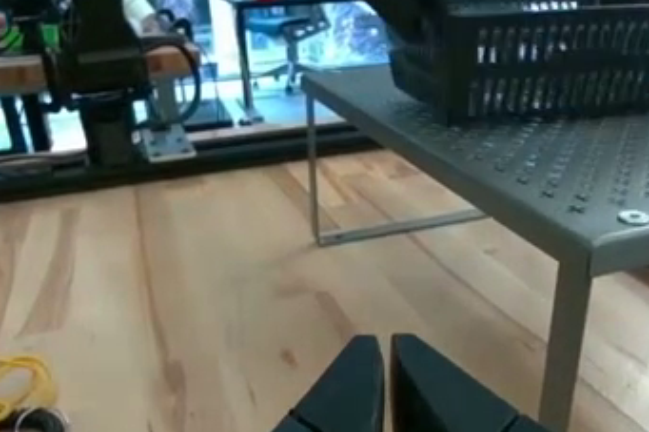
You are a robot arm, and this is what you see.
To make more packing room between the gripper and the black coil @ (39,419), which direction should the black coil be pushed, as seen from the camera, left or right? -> left
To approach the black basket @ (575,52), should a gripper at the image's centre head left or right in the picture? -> right
